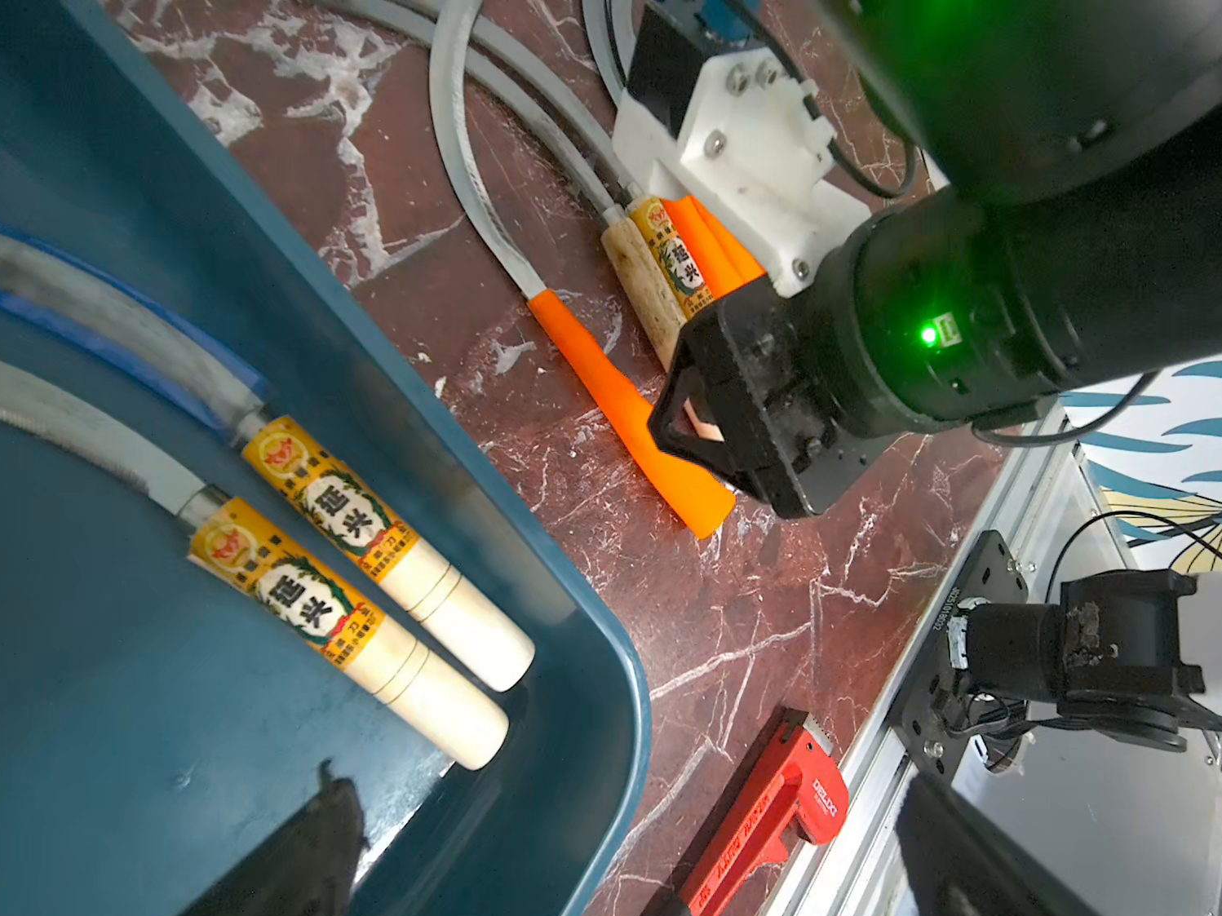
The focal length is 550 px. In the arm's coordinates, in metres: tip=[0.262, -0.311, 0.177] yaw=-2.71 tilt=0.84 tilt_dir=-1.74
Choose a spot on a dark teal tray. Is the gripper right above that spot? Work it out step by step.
Dark teal tray: at (98, 725)
Spot straight below the gripper: (443, 695)
Offset right in the image: about -0.100 m
Offset up in the image: about -0.004 m
Image right, in the arm's axes = (cos(yaw), sin(yaw)) = (cos(-2.71), sin(-2.71)) = (-0.908, -0.418)
Image up, in the arm's axes = (-sin(yaw), cos(yaw)) = (0.418, -0.908)
Move = offset right * image right + offset up * image up = -0.100 * (-0.908, -0.418) + (-0.004) * (0.418, -0.908) = (0.089, 0.045) m
New position = tip + move = (0.262, -0.311) + (0.089, 0.045) = (0.351, -0.266) m
Length of the move = sqrt(0.089^2 + 0.045^2) = 0.100 m
Lined up (within 0.02 m)? 0.100 >= 0.02, so no
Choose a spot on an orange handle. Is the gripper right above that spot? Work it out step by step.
Orange handle: at (701, 501)
Spot straight below the gripper: (443, 695)
Offset right in the image: about 0.132 m
Offset up in the image: about 0.082 m
Image right, in the arm's axes = (cos(yaw), sin(yaw)) = (cos(-2.71), sin(-2.71)) = (-0.908, -0.418)
Image up, in the arm's axes = (-sin(yaw), cos(yaw)) = (0.418, -0.908)
Move = offset right * image right + offset up * image up = 0.132 * (-0.908, -0.418) + 0.082 * (0.418, -0.908) = (-0.086, -0.130) m
New position = tip + move = (0.262, -0.311) + (-0.086, -0.130) = (0.176, -0.441) m
Length of the move = sqrt((-0.086)^2 + (-0.130)^2) = 0.156 m
Lined up (within 0.02 m)? 0.156 >= 0.02, so no
